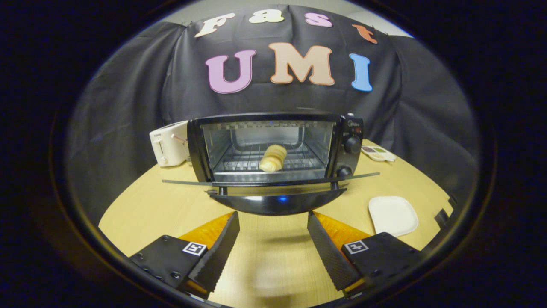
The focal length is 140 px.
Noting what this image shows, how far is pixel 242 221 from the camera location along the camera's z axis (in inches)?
9.21

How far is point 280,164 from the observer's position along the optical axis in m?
0.269

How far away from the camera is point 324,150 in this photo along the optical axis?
11.99 inches

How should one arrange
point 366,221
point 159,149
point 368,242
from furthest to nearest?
point 159,149 > point 366,221 > point 368,242

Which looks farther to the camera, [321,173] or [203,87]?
[203,87]

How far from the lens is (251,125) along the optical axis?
22.7cm

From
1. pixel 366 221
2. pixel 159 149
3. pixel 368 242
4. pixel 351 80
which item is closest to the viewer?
pixel 368 242

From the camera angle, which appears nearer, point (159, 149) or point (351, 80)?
point (159, 149)

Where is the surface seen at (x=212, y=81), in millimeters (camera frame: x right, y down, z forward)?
(-356, -500, 599)

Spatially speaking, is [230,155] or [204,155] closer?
[204,155]

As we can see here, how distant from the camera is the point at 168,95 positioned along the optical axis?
0.602 metres

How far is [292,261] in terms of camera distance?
157mm

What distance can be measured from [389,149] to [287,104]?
2.855 ft

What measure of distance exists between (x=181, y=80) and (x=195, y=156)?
784 millimetres

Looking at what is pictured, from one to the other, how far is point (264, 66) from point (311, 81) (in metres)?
0.262

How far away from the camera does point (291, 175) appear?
30.4 cm

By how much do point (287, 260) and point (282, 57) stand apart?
0.877 metres

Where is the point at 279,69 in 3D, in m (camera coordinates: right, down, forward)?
(0.017, -0.533, 0.576)

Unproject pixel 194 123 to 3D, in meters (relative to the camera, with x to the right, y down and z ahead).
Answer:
(-0.137, -0.069, 0.199)

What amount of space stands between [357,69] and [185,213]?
105.9 centimetres

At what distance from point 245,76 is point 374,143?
814 mm

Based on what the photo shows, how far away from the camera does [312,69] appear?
0.575 metres

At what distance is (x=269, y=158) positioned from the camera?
269 millimetres
